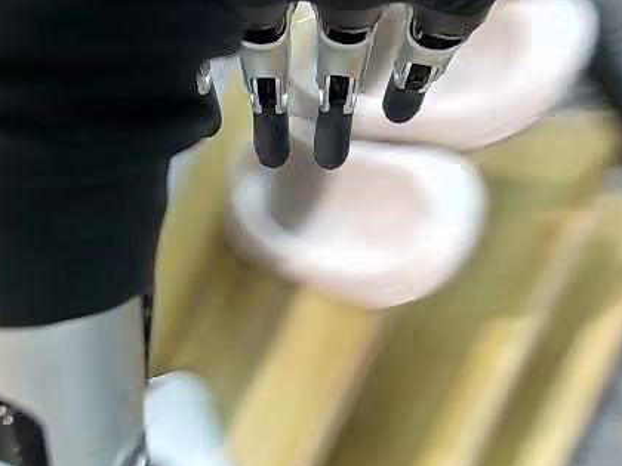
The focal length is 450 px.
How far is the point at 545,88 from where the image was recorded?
0.216m

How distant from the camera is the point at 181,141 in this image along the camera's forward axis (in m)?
0.054

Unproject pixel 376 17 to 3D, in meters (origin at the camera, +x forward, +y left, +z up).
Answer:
(0.091, -0.014, 0.045)

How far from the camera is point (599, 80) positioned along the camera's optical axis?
0.245 meters

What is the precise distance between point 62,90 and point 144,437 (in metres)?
0.055

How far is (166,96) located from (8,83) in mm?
15

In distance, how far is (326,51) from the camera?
11.9 cm

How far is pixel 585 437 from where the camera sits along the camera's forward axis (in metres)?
0.577

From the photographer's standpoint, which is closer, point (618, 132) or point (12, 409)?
point (12, 409)

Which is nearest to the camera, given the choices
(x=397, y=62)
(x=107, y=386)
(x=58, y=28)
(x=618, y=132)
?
(x=58, y=28)

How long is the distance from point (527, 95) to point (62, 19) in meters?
0.230

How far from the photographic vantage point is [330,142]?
0.528ft

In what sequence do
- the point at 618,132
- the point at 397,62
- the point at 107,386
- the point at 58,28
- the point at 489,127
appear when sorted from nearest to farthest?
1. the point at 58,28
2. the point at 107,386
3. the point at 397,62
4. the point at 489,127
5. the point at 618,132

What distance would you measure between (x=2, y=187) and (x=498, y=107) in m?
0.235

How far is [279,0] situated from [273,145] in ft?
0.287

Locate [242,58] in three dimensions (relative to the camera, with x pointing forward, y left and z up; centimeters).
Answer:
(11.9, 1.9, 4.8)

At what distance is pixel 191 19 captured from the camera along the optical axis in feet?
0.157

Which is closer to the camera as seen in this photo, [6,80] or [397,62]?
[6,80]

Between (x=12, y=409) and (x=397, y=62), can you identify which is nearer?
(x=12, y=409)

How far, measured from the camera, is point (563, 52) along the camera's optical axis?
0.699 feet

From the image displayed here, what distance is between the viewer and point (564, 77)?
0.691 ft

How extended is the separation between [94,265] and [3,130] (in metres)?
0.017

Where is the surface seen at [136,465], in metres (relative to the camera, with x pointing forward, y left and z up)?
(0.073, 0.027, -0.036)
